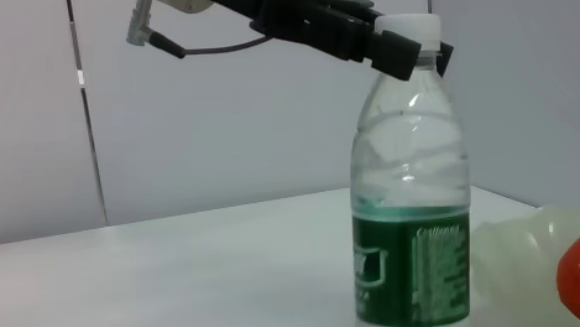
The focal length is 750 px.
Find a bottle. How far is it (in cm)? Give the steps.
Position in the image: (412, 187)
Edges: (353, 212), (468, 212)
Apparent span = 468 − 353 = 115 px
Actual span ≈ 6.1 cm
Distance = focal length × actual span ÷ apparent span = 750 × 6.1 ÷ 115 = 39.8 cm
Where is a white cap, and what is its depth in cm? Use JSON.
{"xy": [417, 26], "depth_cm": 37.5}
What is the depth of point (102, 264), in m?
0.680
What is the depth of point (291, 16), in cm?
37.2
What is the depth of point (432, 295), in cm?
39.5
